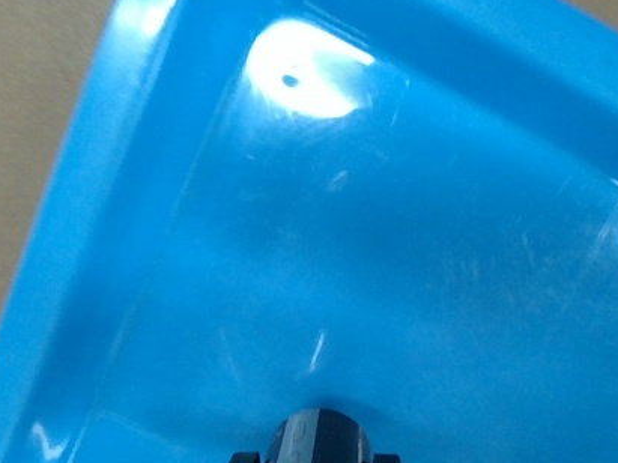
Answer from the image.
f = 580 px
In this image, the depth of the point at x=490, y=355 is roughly 17.0 cm.
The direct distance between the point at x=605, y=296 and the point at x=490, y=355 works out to 3.8 cm.
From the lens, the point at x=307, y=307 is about 17.3 cm away.
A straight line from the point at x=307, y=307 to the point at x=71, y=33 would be 9.9 cm long.
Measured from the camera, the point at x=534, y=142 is 16.0 cm away.
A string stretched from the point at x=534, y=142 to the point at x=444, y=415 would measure 8.6 cm.
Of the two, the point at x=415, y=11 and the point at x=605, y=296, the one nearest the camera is the point at x=415, y=11.
